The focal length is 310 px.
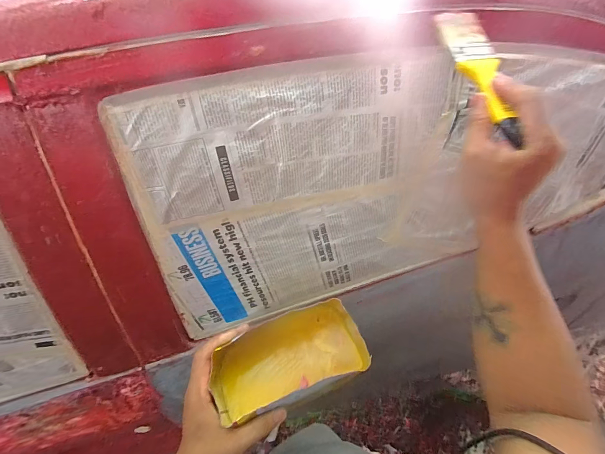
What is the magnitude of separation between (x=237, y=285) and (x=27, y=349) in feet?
1.10

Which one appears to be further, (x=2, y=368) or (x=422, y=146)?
(x=2, y=368)

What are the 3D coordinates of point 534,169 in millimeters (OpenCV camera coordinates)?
(218, -54, 289)

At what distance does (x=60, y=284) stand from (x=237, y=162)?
0.953 feet

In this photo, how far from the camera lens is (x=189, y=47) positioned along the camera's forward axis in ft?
1.09

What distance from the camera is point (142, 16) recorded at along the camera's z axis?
0.31 m

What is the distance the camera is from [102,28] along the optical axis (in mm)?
311

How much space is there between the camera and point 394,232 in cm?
48.6

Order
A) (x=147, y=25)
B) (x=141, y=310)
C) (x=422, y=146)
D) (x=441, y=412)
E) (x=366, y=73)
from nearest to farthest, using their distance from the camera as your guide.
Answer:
(x=147, y=25)
(x=366, y=73)
(x=422, y=146)
(x=141, y=310)
(x=441, y=412)

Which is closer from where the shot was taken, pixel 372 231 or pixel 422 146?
pixel 422 146

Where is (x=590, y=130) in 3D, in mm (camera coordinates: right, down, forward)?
(437, -147, 465)

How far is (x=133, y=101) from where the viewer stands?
1.128ft

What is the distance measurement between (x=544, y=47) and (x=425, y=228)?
27.3 cm

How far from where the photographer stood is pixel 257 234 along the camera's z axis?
1.449ft

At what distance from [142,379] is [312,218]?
41.2 cm

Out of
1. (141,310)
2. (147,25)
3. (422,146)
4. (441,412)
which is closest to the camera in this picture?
(147,25)

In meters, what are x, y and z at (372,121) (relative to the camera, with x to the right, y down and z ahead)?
(0.088, -0.133, 0.395)

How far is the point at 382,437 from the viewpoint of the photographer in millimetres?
1285

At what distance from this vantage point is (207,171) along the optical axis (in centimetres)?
38.1

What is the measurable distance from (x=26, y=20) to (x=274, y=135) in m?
0.25

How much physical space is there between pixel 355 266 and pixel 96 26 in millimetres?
430

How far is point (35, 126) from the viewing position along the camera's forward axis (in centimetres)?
33.3

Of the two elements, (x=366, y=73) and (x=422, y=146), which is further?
(x=422, y=146)
